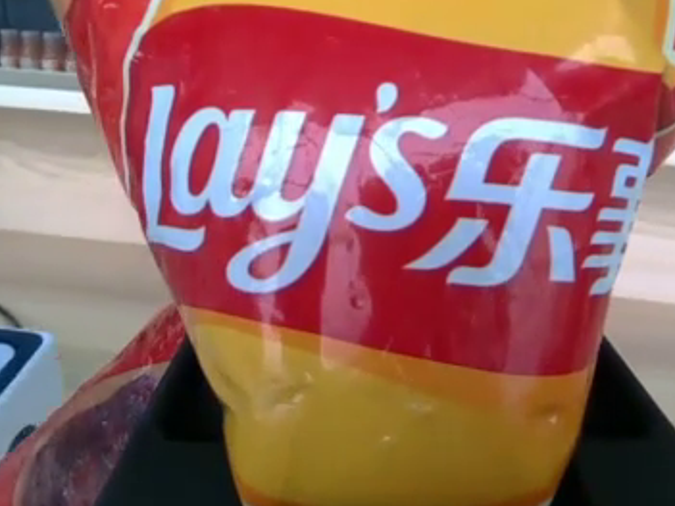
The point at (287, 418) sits 7 cm from the camera.
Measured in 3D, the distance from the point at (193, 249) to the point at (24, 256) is 66 cm.
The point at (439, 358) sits 6 cm from the camera.
